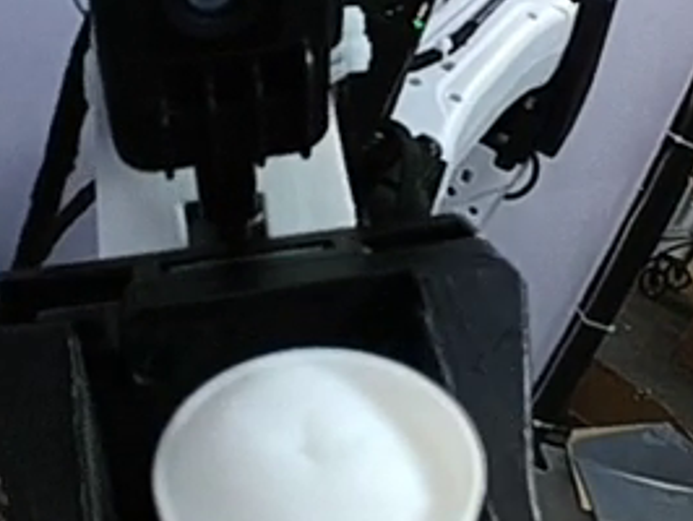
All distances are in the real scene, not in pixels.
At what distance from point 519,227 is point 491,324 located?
72.2cm

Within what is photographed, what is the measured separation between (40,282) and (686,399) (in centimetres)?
352.6

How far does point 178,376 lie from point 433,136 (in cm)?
20.3

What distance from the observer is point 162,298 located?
0.154 m

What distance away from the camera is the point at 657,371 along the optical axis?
138.79 inches

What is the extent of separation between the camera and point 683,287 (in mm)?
4021

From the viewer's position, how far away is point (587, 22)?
0.451 metres

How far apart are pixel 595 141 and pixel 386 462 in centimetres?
81.1

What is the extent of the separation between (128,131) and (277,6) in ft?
0.107

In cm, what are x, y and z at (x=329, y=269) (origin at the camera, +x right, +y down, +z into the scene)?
(-0.3, 0.2, 16.1)

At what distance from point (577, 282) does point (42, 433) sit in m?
0.799

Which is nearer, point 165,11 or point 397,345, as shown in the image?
point 165,11

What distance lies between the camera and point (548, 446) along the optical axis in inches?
37.01

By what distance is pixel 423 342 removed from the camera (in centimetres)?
15.3

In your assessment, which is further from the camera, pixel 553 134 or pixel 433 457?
pixel 553 134

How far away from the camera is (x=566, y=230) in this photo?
856 millimetres

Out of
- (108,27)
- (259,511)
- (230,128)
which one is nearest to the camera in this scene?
(259,511)

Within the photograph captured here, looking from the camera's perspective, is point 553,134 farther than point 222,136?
Yes

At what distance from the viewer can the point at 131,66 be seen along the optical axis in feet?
0.429

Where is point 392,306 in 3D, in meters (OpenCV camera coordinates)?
(0.008, 0.008, 0.161)

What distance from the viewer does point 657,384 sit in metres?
3.394

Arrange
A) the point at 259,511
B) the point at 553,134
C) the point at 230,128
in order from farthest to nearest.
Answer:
the point at 553,134 > the point at 230,128 > the point at 259,511

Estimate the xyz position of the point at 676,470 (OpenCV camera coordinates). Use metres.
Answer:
(0.371, 0.243, 0.954)
